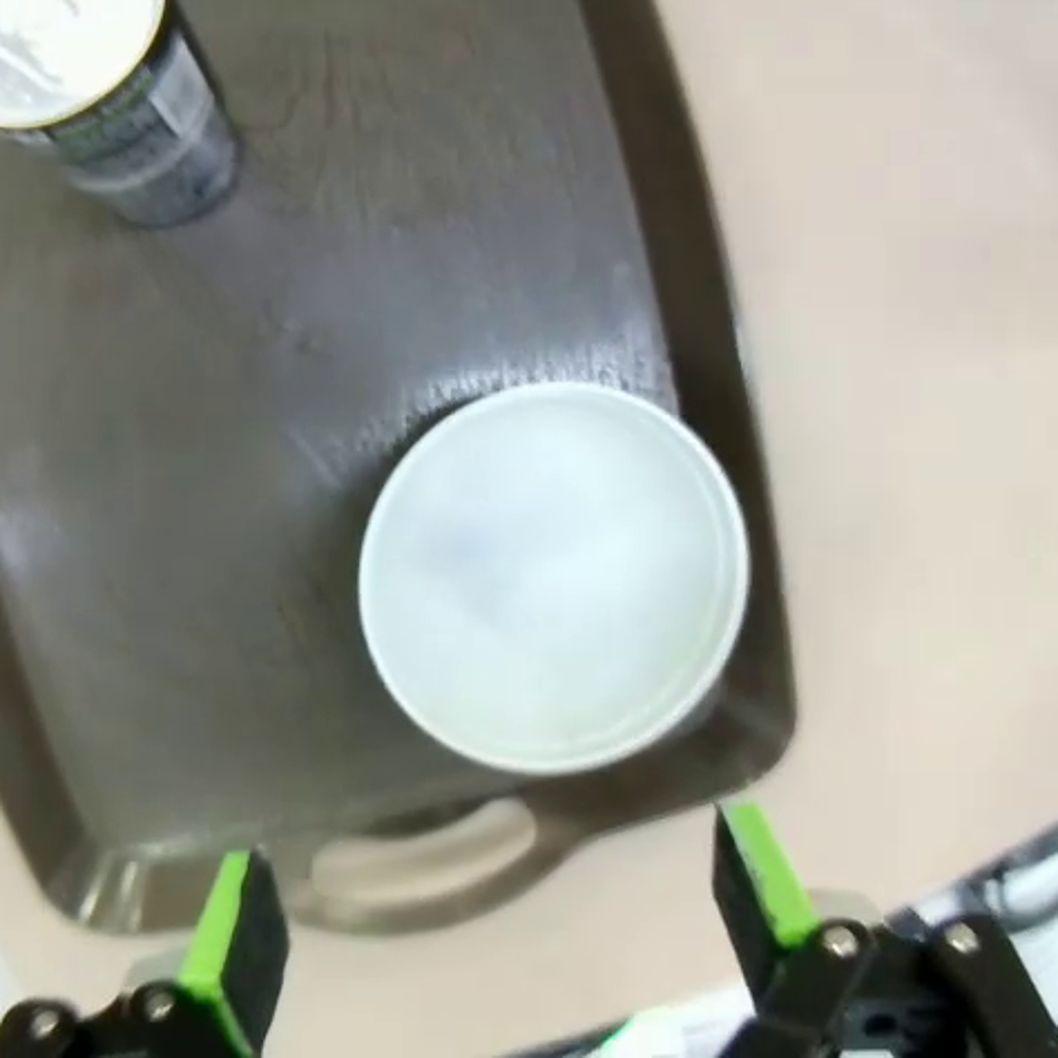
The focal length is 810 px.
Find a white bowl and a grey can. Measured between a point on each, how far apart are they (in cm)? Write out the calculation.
White bowl: at (550, 572), depth ~ 27.0 cm
Grey can: at (79, 88), depth ~ 13.4 cm
Difference across the image ~ 14.9 cm
Depth difference = 27.0 - 13.4 = 13.6 cm
Total distance = sqrt(difference across the image**2 + depth difference**2) = sqrt(14.9**2 + 13.6**2) = 20.2 cm
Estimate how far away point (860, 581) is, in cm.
29.3
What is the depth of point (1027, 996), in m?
0.07
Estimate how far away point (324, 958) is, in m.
0.29
